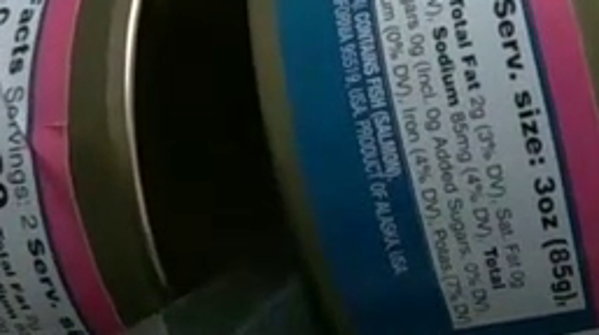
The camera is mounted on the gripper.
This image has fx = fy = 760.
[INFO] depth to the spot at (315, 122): 3.3 inches
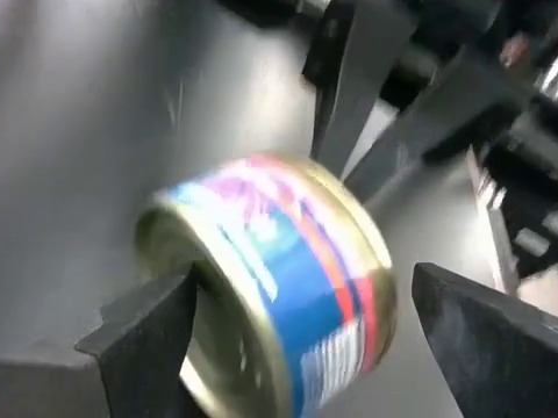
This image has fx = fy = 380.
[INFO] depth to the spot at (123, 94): 8.1 inches
